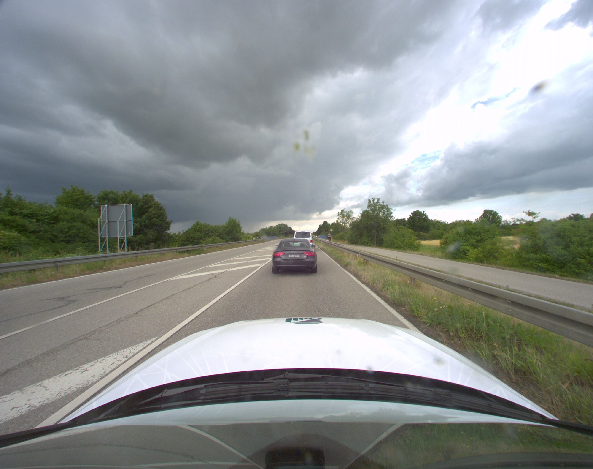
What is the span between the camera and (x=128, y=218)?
46.1ft

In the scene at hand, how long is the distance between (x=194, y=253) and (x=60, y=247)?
9690mm

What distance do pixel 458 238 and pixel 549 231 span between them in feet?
13.3

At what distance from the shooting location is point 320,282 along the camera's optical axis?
23.6ft

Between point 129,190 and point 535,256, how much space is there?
37.8 metres

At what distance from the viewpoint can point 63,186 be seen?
77.9ft

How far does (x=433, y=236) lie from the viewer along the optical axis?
67.9 metres

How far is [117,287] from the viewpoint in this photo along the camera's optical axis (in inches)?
270

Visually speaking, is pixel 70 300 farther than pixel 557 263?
No

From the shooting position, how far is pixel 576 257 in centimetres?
758

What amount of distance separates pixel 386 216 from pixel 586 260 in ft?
61.6

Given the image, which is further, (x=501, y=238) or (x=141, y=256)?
(x=141, y=256)

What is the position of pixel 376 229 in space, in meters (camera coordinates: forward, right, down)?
(28.97, 9.92, -0.49)

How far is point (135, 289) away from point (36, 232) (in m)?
18.8

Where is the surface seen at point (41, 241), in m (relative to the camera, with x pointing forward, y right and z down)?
(16.62, -19.40, 0.59)

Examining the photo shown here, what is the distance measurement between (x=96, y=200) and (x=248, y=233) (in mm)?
32114

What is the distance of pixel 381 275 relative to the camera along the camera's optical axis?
6.71m

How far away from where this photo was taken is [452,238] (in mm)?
13609

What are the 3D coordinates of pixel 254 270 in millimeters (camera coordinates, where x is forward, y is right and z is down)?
(9726, -2044, 1625)

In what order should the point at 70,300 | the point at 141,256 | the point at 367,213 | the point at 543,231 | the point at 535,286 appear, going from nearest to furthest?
the point at 70,300
the point at 535,286
the point at 543,231
the point at 141,256
the point at 367,213

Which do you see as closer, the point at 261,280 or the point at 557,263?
the point at 261,280

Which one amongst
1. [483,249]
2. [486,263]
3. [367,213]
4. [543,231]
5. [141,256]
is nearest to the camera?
[543,231]

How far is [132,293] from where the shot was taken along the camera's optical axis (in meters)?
6.07
